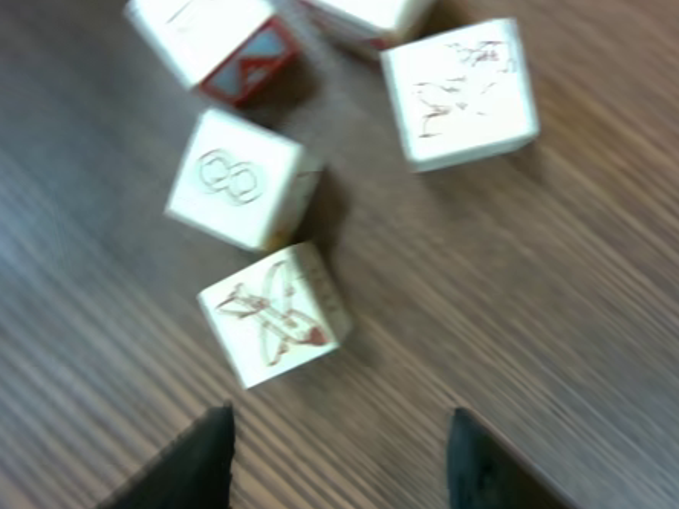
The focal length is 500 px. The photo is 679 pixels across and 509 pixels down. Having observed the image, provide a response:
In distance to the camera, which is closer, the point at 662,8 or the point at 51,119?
the point at 662,8

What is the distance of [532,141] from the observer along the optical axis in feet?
0.485

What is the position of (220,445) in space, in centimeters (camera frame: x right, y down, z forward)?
(-2.0, 3.2, 8.2)

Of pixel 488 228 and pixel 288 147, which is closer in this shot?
pixel 288 147

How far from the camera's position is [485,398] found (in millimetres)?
156

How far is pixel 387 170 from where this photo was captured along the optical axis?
0.155 m

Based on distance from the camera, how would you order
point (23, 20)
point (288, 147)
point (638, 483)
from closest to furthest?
point (288, 147) → point (638, 483) → point (23, 20)

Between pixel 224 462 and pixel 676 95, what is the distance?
153 millimetres

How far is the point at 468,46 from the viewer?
120 millimetres

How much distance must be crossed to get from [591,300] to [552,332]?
0.015m

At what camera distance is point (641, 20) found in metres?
0.141

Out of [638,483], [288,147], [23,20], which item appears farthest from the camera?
[23,20]

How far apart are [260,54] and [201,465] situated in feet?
0.366

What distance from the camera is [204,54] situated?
13.0 cm

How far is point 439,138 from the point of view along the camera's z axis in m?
0.122

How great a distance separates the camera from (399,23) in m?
0.124

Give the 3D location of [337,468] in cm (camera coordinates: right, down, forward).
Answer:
(-0.1, 7.1, 16.5)

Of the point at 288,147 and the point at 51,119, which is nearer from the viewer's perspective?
the point at 288,147

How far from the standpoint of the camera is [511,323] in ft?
0.501

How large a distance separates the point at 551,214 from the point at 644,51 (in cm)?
5.4

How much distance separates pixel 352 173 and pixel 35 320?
0.126 metres

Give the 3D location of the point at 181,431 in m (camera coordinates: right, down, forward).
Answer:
(-0.055, 0.062, 0.173)
